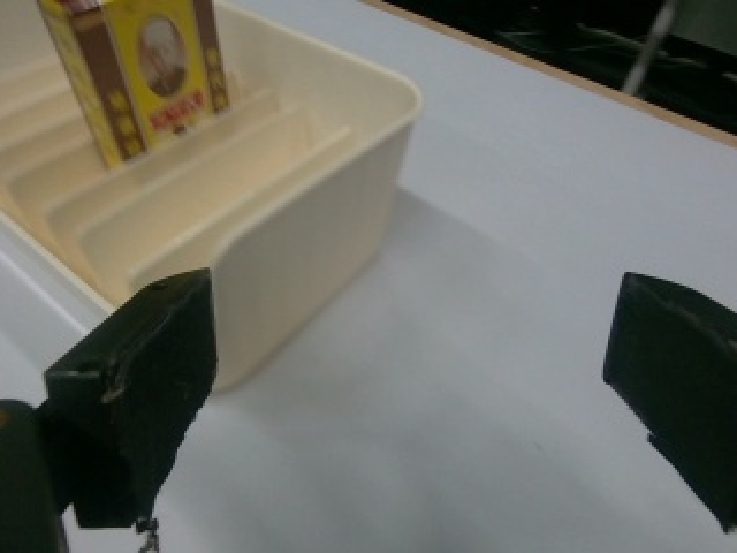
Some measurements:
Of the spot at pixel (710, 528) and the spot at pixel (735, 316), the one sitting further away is the spot at pixel (710, 528).
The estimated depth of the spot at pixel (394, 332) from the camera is 24 centimeters.
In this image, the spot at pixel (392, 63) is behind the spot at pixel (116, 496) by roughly 35 centimeters.
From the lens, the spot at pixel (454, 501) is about 19 centimeters away.
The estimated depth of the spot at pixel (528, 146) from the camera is 35 centimeters.
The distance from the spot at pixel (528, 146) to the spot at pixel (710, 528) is 24 centimeters.
